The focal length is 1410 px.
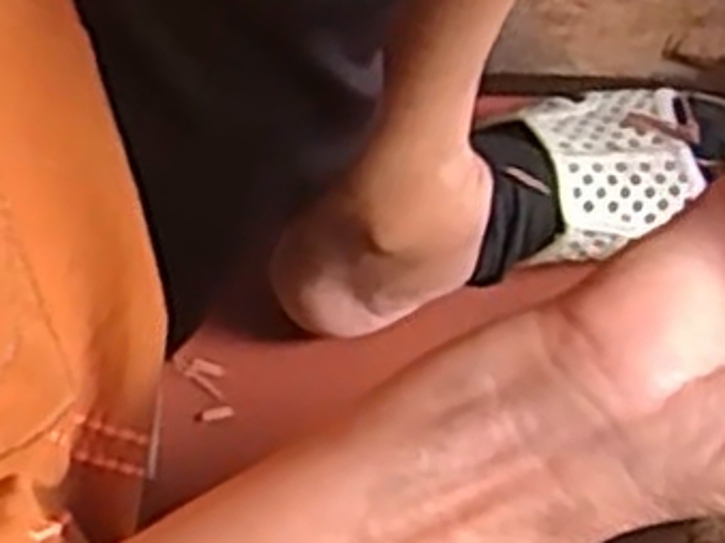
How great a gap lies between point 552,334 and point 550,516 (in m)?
0.04

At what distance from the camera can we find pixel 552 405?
30.7 cm

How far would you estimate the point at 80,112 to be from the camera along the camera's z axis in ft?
1.25

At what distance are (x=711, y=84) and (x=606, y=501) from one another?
0.41 metres

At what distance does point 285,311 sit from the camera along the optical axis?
0.66m

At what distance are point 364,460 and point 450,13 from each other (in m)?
0.22

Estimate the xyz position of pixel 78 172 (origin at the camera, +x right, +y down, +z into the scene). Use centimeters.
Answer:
(-7.2, -2.5, 37.8)

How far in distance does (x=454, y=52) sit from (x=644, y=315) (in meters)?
0.22

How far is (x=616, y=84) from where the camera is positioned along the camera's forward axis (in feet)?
2.25

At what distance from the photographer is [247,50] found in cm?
41.6

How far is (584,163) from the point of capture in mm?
642

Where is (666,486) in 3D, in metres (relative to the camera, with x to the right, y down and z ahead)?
(0.066, 0.047, 0.303)

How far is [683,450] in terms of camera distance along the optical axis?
0.988 ft

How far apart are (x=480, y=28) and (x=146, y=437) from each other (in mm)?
203

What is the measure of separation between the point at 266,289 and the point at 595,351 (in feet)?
1.19

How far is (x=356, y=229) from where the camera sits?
608 millimetres

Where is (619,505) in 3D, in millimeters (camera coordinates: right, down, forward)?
(56, 52, 306)

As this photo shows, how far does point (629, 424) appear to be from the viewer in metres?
0.30
